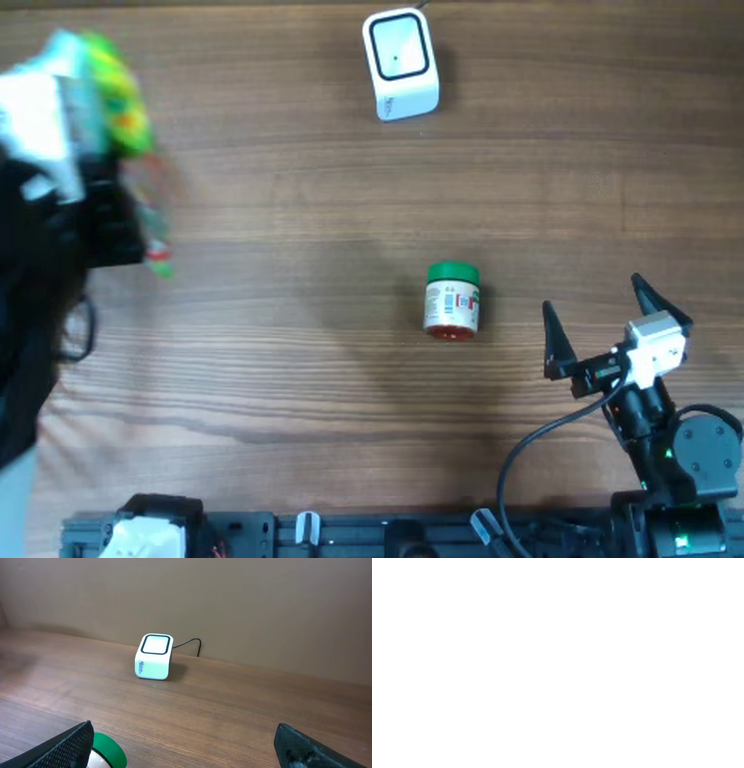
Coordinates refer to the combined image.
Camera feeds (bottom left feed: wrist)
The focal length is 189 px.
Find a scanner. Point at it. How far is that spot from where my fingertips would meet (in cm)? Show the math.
Where the fingertips would meet: at (183, 731), depth ~ 9.5 cm
Scanner: at (155, 656), depth ~ 48.5 cm
Forward = object depth - fingertip depth = 48.5 - 9.5 = 39.0 cm
Right of the fingertips ~ -7.4 cm
Down from the fingertips ~ -4.9 cm
Total distance = sqrt(forward**2 + right**2 + down**2) = sqrt(39.0**2 + (-7.4)**2 + (-4.9)**2) = 40.0 cm
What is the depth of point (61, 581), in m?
0.68
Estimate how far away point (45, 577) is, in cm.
69.6
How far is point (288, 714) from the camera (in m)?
0.40
